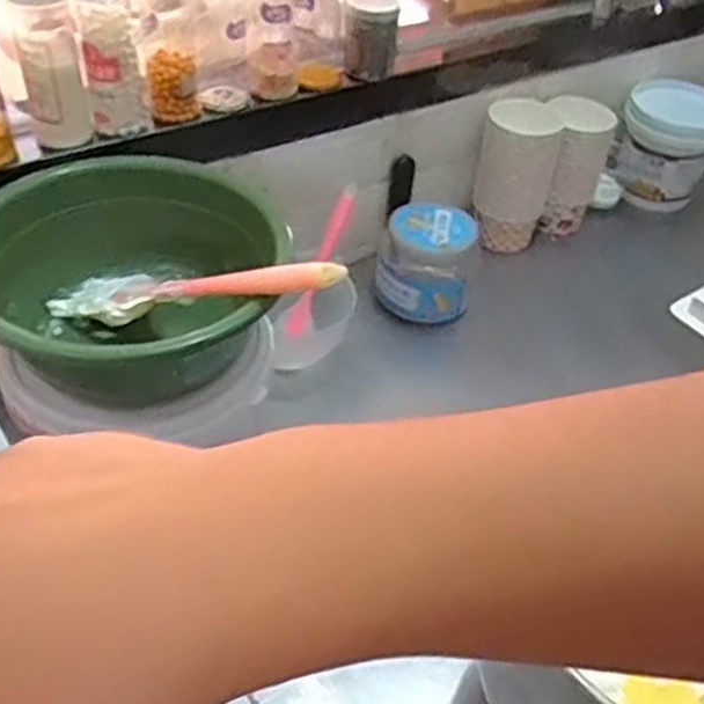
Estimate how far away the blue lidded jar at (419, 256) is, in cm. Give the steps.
Endpoints: (426, 202), (426, 325)
True size ≈ 13.0 cm
Apparent size = 325 - 202 = 123 px
Focal length ≈ 830 px
Distance = focal length × true size / apparent size = 830 × 13.0 / 123 = 87.7 cm
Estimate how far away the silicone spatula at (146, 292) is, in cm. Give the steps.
Endpoints: (45, 306), (344, 277)
True size ≈ 22.1 cm
Apparent size = √((344 - 45)² + (306 - 277)²) = 300 px
Distance = focal length × true size / apparent size = 830 × 22.1 / 300 = 61.1 cm
